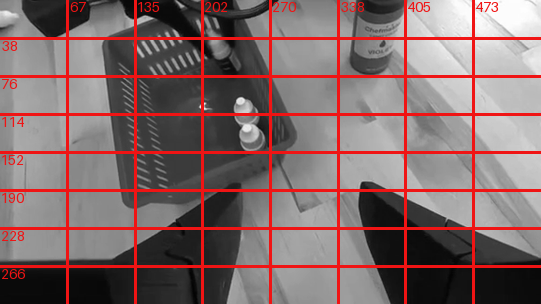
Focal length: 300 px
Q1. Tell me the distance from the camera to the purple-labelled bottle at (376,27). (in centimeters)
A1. roughly 21.3 cm

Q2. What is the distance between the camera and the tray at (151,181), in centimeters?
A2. roughly 21.8 cm

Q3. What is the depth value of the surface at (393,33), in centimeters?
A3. roughly 22.1 cm

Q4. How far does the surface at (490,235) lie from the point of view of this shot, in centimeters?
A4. roughly 19.6 cm

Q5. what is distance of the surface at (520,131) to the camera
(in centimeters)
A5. roughly 22.0 cm

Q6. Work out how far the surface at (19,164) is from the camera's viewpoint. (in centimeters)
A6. roughly 28.1 cm

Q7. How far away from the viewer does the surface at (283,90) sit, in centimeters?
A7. roughly 26.8 cm

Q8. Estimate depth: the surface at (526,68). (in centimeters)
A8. roughly 23.9 cm

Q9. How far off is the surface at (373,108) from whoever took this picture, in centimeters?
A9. roughly 24.7 cm

